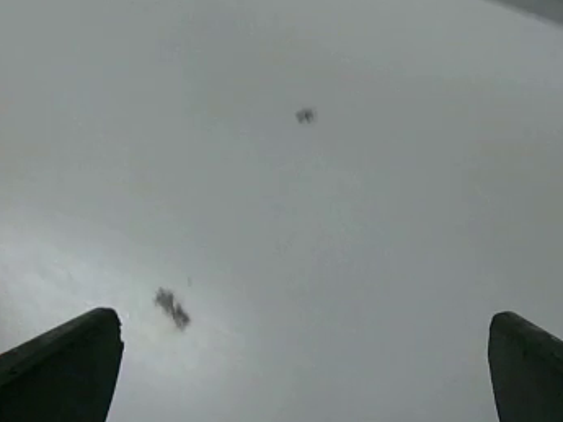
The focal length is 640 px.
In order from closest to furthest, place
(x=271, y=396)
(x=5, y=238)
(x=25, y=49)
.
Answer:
(x=271, y=396)
(x=5, y=238)
(x=25, y=49)

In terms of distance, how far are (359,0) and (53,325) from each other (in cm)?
32.6

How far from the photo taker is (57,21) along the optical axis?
497 mm

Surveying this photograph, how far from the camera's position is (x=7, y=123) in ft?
1.56

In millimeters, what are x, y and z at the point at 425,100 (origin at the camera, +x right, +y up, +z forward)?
(107, 82, 474)

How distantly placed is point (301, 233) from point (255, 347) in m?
0.09

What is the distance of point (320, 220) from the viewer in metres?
0.45

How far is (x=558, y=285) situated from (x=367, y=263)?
135mm

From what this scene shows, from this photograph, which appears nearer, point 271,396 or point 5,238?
point 271,396

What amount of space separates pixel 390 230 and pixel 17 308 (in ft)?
0.85

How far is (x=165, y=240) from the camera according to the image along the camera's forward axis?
0.45m

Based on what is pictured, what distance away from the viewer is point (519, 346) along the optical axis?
0.12 m

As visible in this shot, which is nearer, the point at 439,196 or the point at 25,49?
the point at 439,196

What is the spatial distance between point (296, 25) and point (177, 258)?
197 millimetres

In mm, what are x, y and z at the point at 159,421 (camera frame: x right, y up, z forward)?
(-80, -138, 419)

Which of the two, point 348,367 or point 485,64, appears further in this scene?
point 485,64

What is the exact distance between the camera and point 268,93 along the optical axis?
478 mm

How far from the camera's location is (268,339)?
431 mm

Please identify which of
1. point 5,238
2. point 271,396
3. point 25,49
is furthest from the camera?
point 25,49

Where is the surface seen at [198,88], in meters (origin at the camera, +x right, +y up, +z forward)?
(-0.060, 0.089, 0.480)

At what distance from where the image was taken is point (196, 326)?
43.4cm

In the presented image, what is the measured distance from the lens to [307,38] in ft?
1.60

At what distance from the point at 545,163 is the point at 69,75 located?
0.35m
